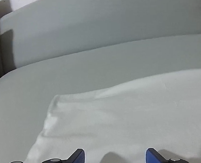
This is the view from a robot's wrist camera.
* **the grey sofa seat at x=89, y=65 depth from viewpoint:** 448 mm.
* **deeper of the surface at x=182, y=3 and the surface at x=46, y=40:** The surface at x=46, y=40.
* **depth at the surface at x=39, y=118:** 297 mm.
* **closest to lens, the surface at x=42, y=145 or the surface at x=135, y=52:** The surface at x=42, y=145.
* **Euclidean distance the surface at x=42, y=145 to the grey sofa seat at x=89, y=65:** 263 mm.
* **the surface at x=61, y=126 camera depth:** 253 mm.
* **sensor-to-surface at x=106, y=141 distance:** 204 mm.
* **est. distance the surface at x=39, y=118 to the surface at x=106, y=141:** 150 mm.
